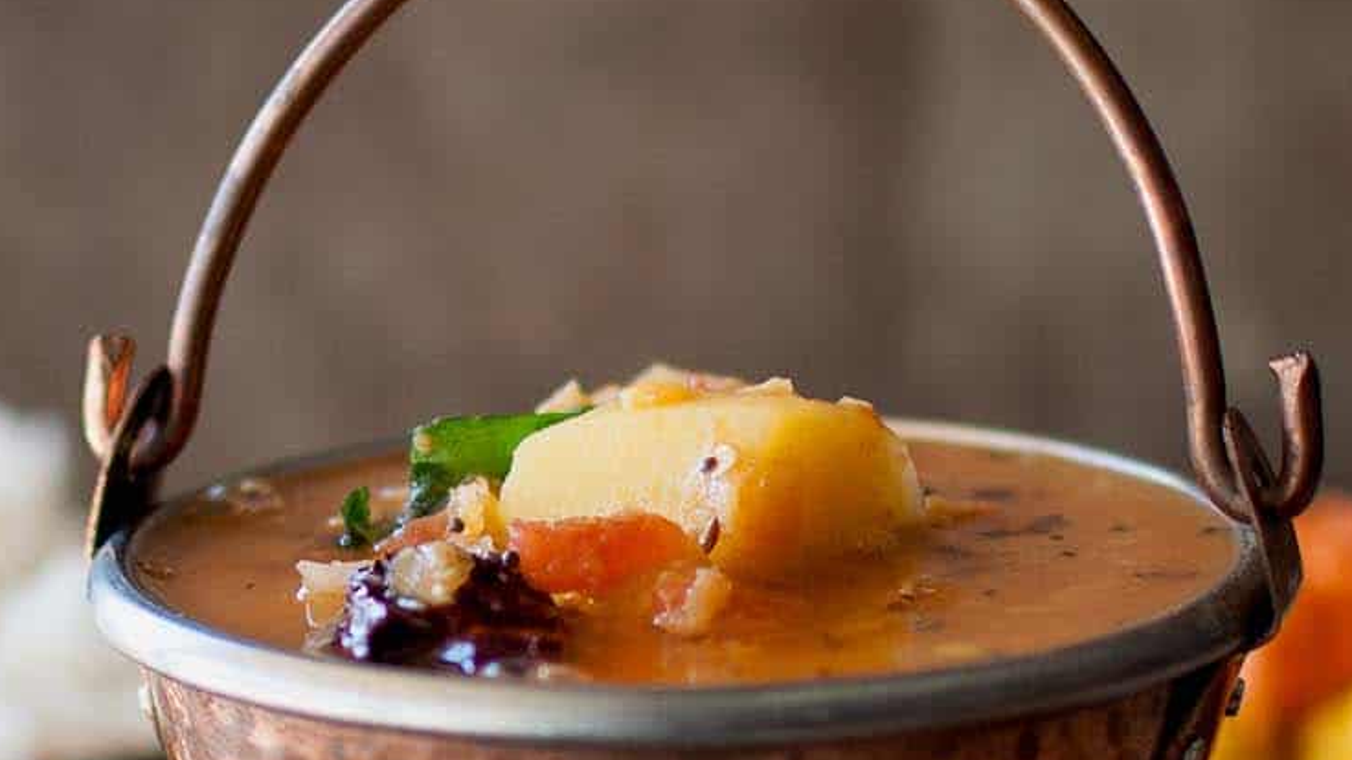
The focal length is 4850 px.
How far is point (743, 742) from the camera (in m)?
0.380
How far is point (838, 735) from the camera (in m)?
0.381
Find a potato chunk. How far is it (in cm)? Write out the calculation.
Pixel: (730, 476)
Edge pixels: (513, 463), (919, 489)
Apparent span = sqrt((919 - 513)^2 + (489 - 463)^2) = 407 px
Real span: about 3.5 cm
Distance = focal length * real span / apparent span = 4850 * 3.5 / 407 = 41.7 cm
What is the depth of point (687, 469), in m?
0.411
